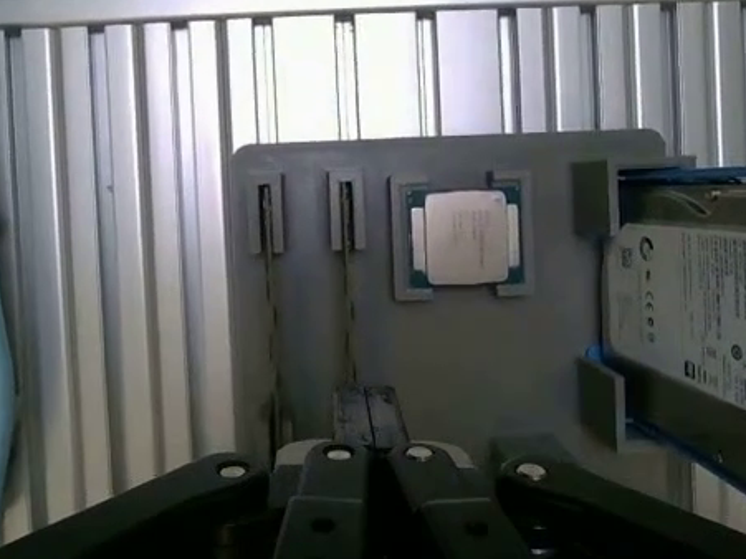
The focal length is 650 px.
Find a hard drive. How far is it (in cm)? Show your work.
Pixel: (722, 273)
Endpoints: (724, 181), (724, 472)
Size in pixels = 472 - 181 = 291 px
Actual size: about 10.1 cm
Distance = focal length * actual size / size in pixels = 650 * 10.1 / 291 = 22.6 cm
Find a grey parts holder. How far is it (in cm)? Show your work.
Pixel: (478, 363)
Endpoints: (234, 313), (599, 313)
Size in pixels = 599 - 234 = 365 px
Actual size: about 17.5 cm
Distance = focal length * actual size / size in pixels = 650 * 17.5 / 365 = 31.2 cm
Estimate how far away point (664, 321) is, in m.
0.256
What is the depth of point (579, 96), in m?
0.319
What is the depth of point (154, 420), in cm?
31.9
